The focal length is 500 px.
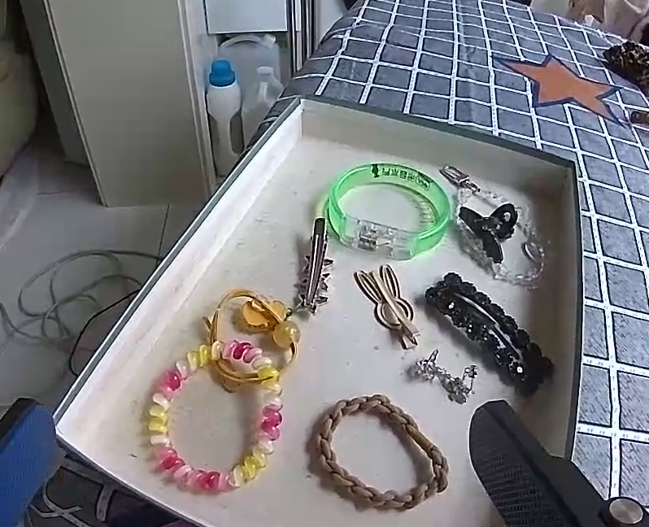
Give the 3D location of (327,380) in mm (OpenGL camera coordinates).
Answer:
(2, -57, -240)

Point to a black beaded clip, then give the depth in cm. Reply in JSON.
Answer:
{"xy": [489, 331], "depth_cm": 25.5}

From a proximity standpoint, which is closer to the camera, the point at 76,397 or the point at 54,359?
the point at 76,397

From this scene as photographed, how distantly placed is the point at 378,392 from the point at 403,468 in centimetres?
4.1

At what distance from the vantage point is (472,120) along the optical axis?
0.412m

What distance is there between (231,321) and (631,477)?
0.758 feet

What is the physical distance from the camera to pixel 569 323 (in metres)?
0.245

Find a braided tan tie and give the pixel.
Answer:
(377, 454)

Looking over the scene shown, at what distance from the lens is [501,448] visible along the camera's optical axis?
9.6 centimetres

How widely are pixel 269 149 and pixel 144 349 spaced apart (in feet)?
0.528

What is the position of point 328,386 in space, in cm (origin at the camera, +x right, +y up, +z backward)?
(0.3, -5.9, -23.7)

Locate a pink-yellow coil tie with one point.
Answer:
(215, 415)

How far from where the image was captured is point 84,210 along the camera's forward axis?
1.115m

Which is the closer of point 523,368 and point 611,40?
point 523,368

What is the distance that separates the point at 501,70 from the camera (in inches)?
19.05

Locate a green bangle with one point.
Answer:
[390,211]

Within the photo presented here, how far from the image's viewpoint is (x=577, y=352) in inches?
8.70

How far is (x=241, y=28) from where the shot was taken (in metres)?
1.139

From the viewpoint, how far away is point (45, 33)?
93.7 cm

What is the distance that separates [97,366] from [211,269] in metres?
0.099

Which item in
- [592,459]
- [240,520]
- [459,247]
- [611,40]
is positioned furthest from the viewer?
[611,40]
